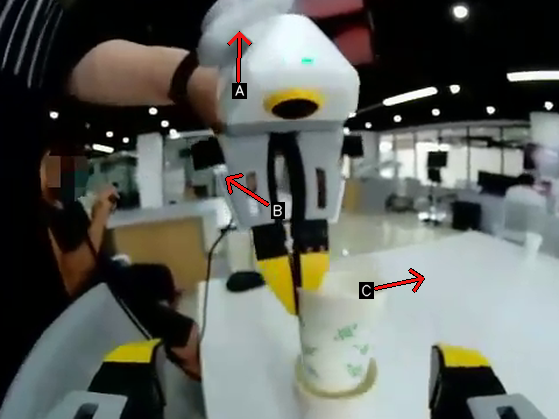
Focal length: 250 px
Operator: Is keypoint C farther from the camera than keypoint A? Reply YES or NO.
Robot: YES.
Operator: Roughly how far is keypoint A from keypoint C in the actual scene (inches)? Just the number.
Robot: 24.6
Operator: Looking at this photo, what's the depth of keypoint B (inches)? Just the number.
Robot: 6.3
